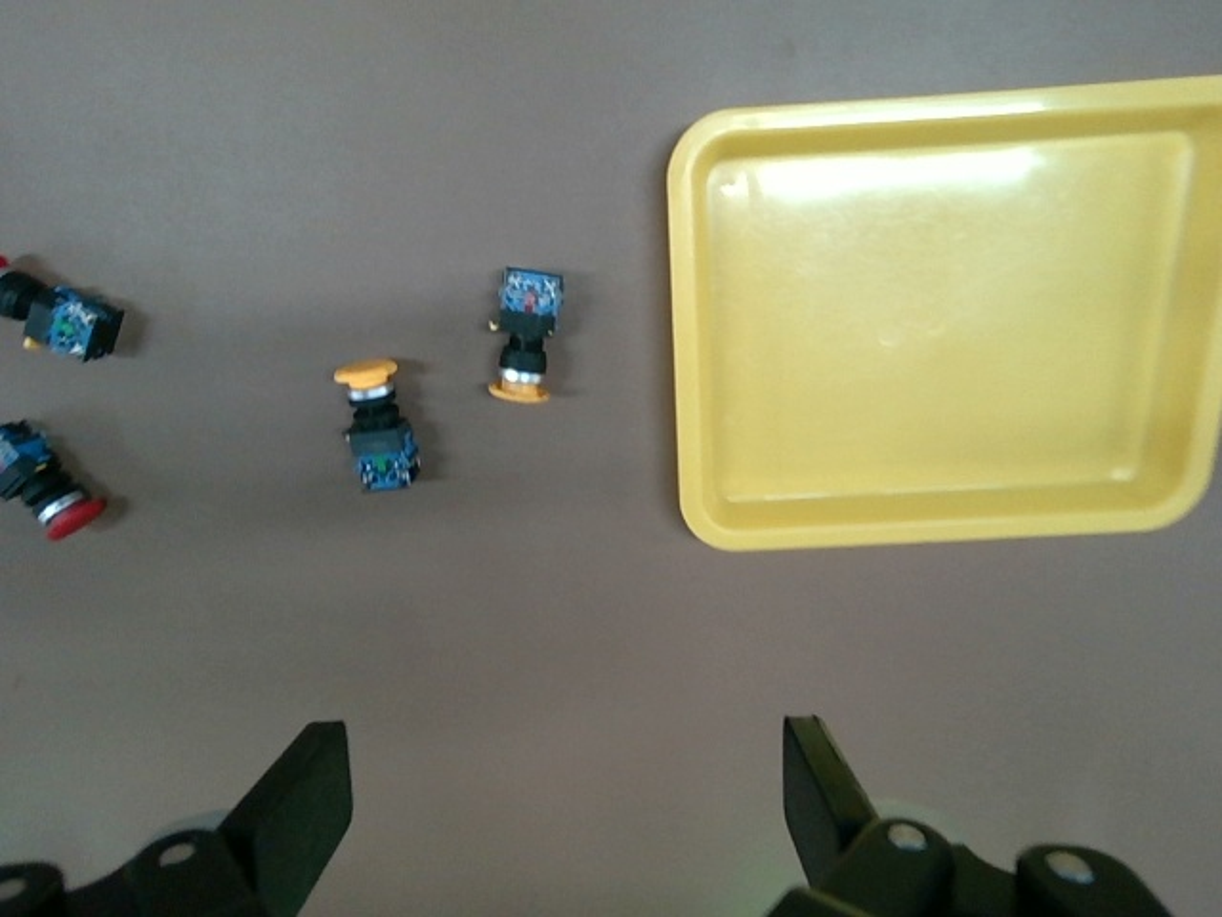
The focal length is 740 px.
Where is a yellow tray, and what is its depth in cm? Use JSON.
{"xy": [936, 304], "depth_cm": 45.8}
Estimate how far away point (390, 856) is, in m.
0.598
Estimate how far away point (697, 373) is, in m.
0.449
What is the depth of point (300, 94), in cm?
43.2
